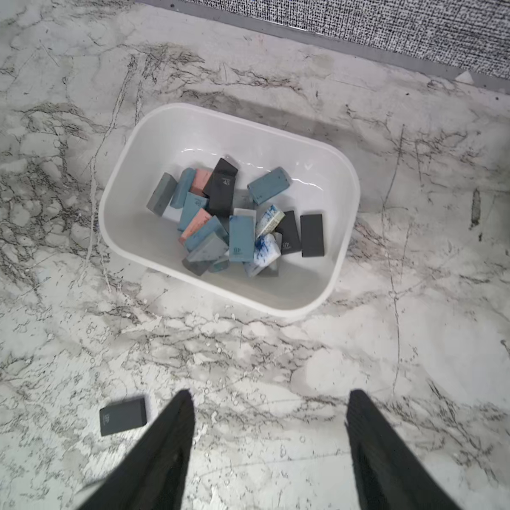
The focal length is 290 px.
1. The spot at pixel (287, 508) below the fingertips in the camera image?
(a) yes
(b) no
(a)
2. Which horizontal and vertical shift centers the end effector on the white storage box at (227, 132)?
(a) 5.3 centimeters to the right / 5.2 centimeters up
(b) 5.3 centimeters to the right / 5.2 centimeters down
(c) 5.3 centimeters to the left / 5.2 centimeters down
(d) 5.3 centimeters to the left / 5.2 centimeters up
(d)
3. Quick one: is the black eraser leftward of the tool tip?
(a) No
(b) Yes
(b)
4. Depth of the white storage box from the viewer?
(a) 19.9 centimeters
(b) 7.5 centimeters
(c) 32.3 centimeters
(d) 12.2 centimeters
(c)
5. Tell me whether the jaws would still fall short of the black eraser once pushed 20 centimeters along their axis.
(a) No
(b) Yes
(a)
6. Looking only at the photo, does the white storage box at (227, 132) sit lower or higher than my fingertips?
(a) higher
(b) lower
(a)
